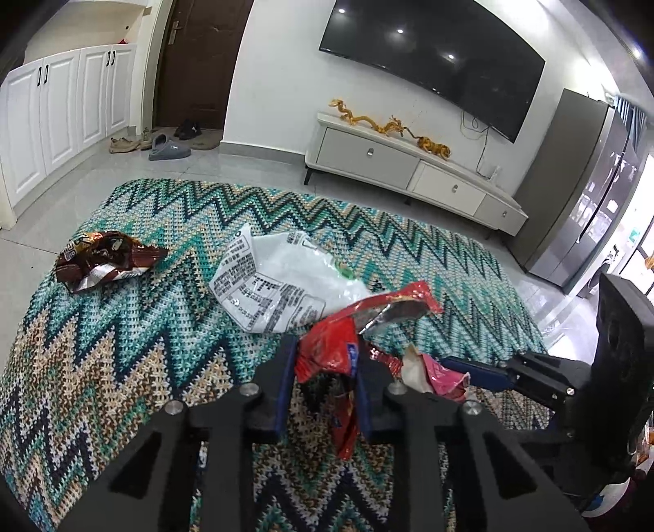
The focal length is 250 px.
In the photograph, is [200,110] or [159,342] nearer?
[159,342]

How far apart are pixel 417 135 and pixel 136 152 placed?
6.627ft

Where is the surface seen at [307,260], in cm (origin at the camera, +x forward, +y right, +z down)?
(16.3, -1.1, -1.0)

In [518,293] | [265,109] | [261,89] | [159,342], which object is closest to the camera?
[159,342]

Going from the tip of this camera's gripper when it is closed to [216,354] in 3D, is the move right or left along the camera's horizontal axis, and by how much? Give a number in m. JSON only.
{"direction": "left", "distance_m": 0.067}

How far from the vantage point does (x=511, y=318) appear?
255 millimetres

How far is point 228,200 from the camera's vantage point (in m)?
0.259

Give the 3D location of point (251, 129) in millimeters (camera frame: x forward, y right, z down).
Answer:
(1414, -478, -972)

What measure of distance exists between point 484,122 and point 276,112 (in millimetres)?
1455

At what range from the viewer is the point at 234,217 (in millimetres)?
241

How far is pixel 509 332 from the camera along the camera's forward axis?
0.234m

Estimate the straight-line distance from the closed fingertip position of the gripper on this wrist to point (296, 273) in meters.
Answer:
0.051

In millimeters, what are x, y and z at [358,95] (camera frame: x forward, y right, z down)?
(1263, 215, -1119)

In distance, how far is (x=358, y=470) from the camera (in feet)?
0.372

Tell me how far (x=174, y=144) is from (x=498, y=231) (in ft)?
8.906

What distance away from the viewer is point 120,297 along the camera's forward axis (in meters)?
0.143

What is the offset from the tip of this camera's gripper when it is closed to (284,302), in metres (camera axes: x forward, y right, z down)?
(0.028, -0.025, -0.018)

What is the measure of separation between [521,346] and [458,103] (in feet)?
5.640

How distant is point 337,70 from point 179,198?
1482 mm

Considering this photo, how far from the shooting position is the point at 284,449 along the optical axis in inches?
4.51

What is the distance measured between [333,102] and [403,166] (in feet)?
1.836

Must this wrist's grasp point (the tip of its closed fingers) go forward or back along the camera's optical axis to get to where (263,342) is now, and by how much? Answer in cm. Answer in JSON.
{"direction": "forward", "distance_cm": 2.9}

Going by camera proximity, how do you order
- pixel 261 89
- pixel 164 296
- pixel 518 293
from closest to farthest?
pixel 164 296 < pixel 518 293 < pixel 261 89

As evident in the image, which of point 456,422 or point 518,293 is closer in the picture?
point 456,422

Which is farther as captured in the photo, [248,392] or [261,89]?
[261,89]

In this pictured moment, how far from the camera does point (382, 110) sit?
132.8 cm

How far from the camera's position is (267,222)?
0.248 metres
